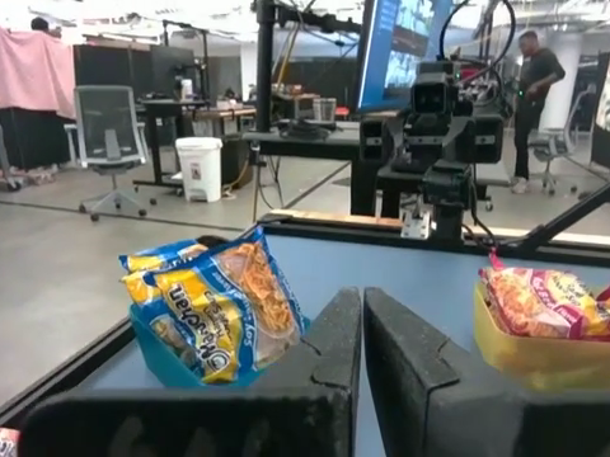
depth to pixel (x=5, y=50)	16.0 ft
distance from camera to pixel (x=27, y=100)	16.8 ft
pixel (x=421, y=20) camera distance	4.0 ft
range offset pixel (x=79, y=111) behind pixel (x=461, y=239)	9.4 ft
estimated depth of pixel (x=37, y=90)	16.9 ft
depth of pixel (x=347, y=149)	3.9 ft
